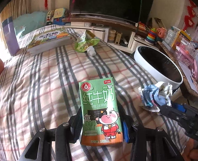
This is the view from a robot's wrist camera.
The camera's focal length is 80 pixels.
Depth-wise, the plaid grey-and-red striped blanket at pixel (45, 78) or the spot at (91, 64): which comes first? The plaid grey-and-red striped blanket at pixel (45, 78).
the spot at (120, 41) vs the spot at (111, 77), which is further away Farther: the spot at (120, 41)
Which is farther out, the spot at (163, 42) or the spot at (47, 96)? My answer is the spot at (163, 42).
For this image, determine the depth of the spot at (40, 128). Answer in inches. It's 2.4 in away.
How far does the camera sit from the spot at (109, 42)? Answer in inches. The spot at (109, 42) sits about 45.0 in away.
